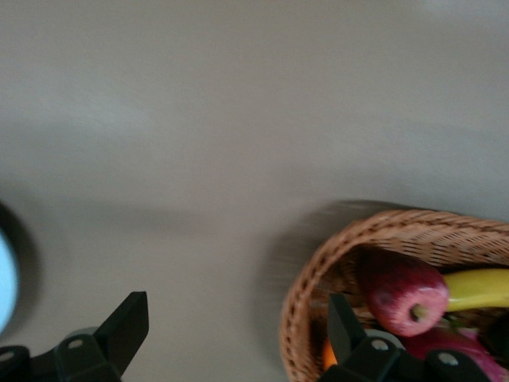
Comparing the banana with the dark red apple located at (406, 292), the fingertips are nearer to the dark red apple.
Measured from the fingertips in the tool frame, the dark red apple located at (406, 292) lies 140 mm right, 32 mm down and 101 mm forward.
